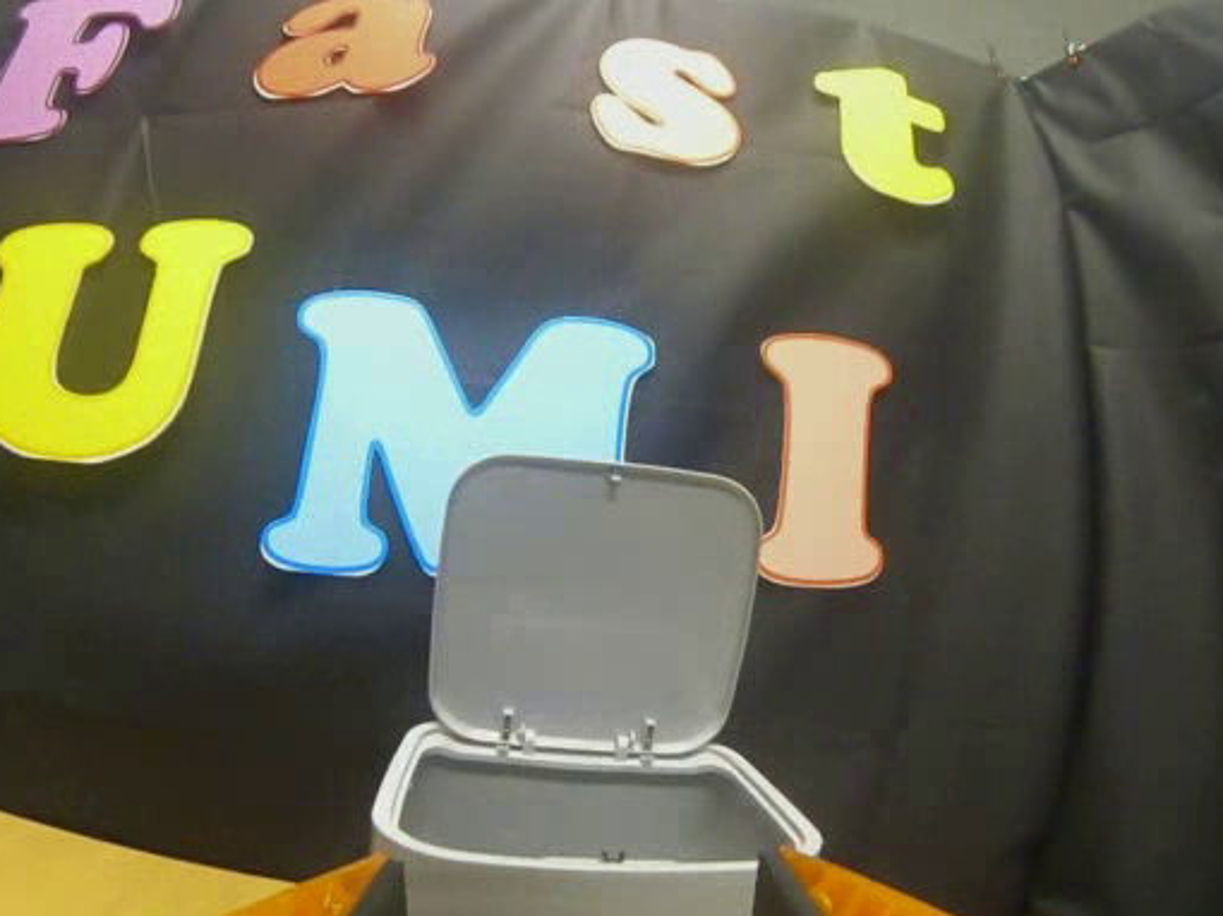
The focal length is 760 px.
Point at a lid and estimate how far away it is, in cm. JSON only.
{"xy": [595, 550], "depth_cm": 43.9}
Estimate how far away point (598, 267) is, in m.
0.74
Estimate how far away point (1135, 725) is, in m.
0.72
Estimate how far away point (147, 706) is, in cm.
62.4
